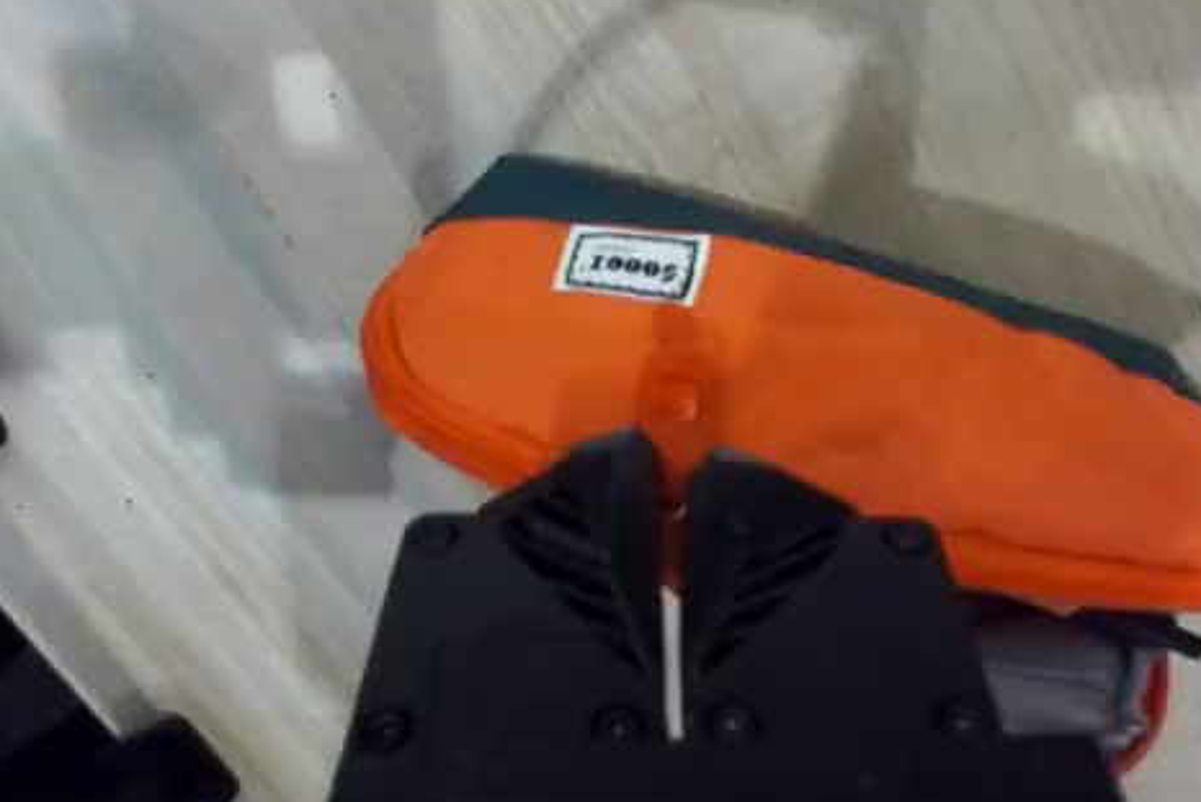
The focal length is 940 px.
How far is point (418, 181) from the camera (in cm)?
28.4
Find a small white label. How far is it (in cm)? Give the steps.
Position in the image: (632, 264)
Endpoints: (563, 254), (701, 271)
Size in the image = sqrt((701 - 563)^2 + (271 - 254)^2) = 139 px
True size: about 3.5 cm
Depth = focal length * true size / size in the image = 940 * 3.5 / 139 = 23.7 cm
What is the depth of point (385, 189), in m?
0.286
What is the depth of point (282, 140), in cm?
28.6
